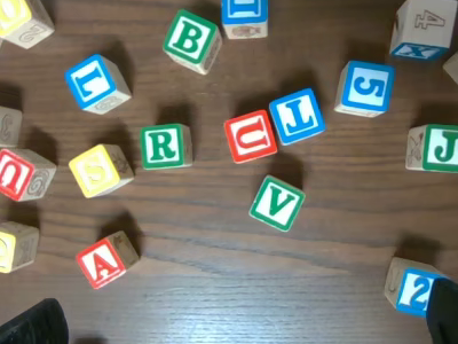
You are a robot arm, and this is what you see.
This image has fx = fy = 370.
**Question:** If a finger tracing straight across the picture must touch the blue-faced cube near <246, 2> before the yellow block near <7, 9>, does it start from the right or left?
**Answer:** right

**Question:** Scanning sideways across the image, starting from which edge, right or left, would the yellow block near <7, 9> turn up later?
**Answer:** right

